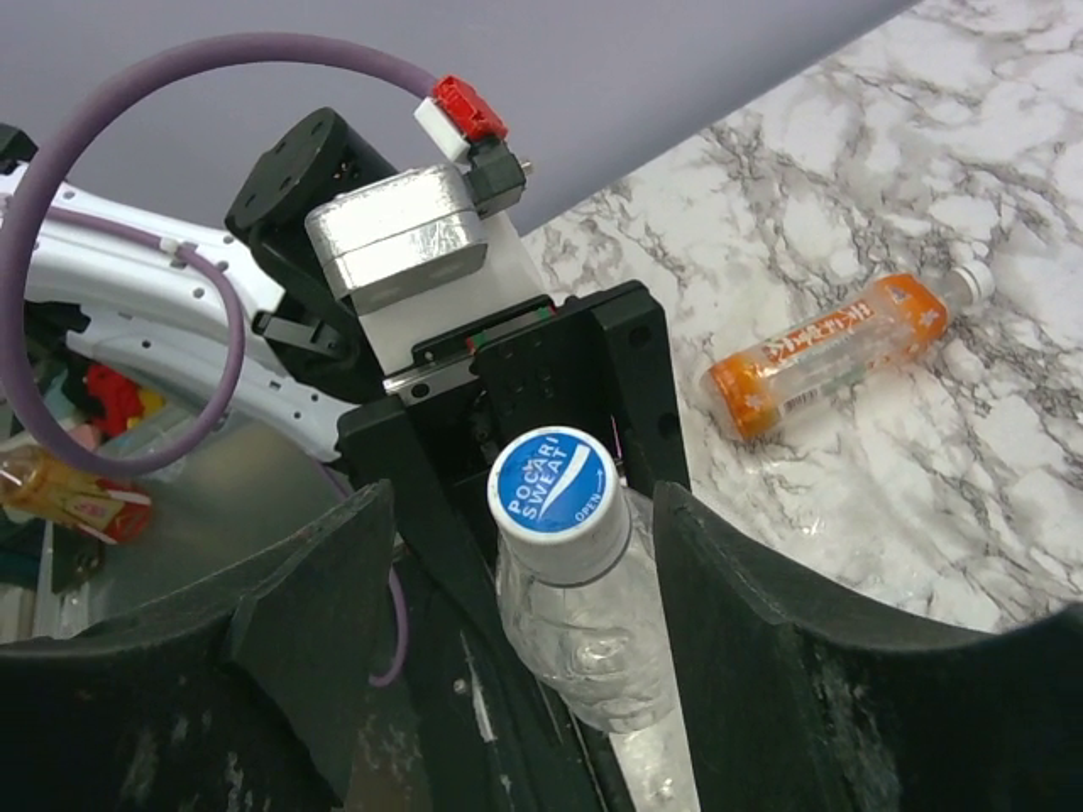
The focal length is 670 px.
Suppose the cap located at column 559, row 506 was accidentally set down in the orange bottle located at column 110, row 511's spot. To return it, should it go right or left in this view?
right

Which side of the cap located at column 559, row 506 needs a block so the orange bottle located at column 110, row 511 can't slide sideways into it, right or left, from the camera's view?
left

